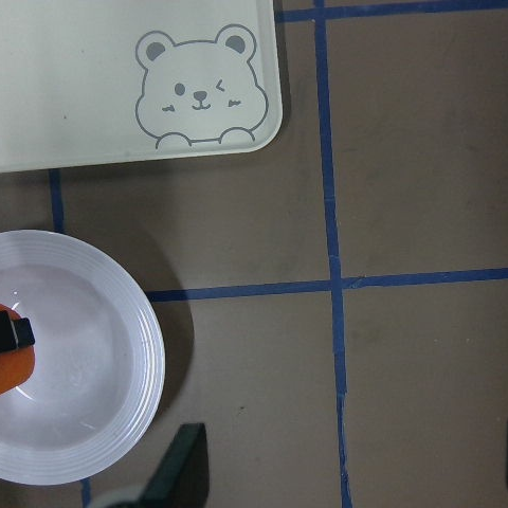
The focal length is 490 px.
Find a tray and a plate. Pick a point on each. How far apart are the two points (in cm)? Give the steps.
Tray: at (97, 82), depth ≈ 43.0 cm
Plate: at (57, 429), depth ≈ 44.5 cm
Gap across the image ≈ 31.3 cm
Depth gap = 44.5 - 43.0 = 1.5 cm
Total distance = sqrt(gap across the image^2 + depth gap^2) = sqrt(31.3^2 + 1.5^2) = 31.3 cm
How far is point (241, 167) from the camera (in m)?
0.44
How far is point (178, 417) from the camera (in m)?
0.46
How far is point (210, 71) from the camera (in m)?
0.43
